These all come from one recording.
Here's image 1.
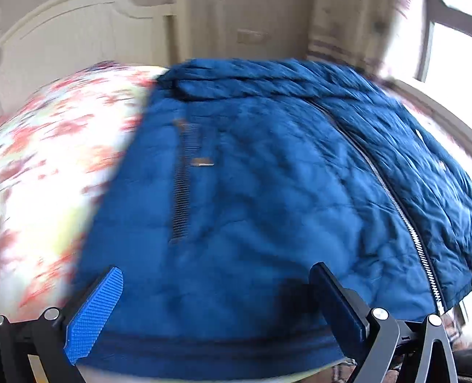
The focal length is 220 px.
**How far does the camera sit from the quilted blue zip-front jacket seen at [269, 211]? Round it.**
15 centimeters

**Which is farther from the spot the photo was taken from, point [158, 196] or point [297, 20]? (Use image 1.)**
point [297, 20]

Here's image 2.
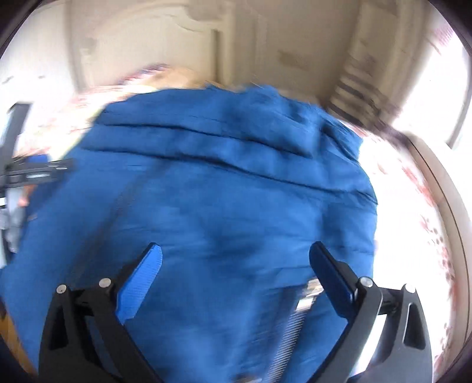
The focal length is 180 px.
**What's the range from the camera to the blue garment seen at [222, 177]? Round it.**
21 centimeters

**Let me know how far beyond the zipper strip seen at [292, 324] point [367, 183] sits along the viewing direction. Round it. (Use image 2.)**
9 centimeters

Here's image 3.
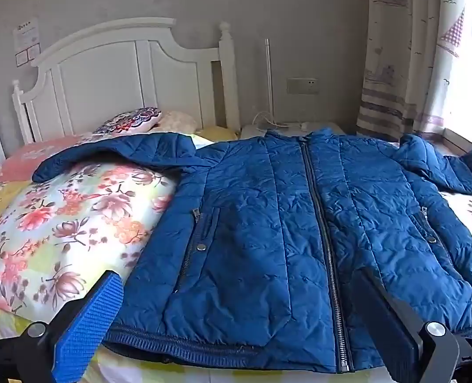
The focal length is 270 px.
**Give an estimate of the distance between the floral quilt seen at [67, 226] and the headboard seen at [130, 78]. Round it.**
118 centimeters

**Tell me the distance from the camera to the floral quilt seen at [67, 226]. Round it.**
37 centimeters

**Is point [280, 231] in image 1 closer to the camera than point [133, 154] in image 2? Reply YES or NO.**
YES

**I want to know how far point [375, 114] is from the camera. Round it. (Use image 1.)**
30 centimeters

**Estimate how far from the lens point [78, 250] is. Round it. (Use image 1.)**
14 centimeters

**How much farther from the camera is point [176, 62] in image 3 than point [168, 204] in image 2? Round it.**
108 centimeters

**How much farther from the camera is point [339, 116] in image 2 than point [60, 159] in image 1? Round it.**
52 centimeters

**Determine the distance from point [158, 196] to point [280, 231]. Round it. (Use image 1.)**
9 centimeters

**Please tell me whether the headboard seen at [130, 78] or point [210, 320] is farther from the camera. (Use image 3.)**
the headboard seen at [130, 78]

